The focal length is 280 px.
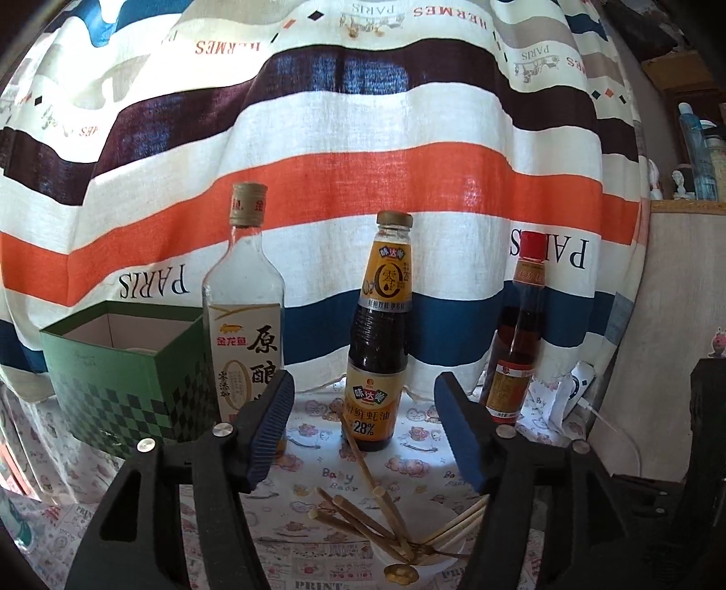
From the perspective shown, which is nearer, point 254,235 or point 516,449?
point 516,449

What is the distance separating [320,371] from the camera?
11.91 inches

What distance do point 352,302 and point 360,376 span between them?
77 mm

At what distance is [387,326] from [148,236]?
0.919ft

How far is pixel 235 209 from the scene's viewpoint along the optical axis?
0.19m

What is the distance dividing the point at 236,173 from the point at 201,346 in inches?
6.83

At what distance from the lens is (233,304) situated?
0.20m

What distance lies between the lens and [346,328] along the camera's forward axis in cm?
30.2

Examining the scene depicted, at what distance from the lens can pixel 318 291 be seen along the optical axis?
26.9 centimetres

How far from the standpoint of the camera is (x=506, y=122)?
0.754ft

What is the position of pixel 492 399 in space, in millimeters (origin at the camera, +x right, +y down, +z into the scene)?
(166, 123, 313)

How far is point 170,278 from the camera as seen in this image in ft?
0.84

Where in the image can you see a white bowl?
(434, 562)

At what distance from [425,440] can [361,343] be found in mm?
151

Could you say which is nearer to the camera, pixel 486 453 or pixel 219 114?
pixel 486 453

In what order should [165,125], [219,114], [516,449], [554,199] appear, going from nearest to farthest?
[516,449] < [165,125] < [219,114] < [554,199]

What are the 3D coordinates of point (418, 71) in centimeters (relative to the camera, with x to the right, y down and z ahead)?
(5.5, -22.5, 19.6)

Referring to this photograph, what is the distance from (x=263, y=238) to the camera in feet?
0.80
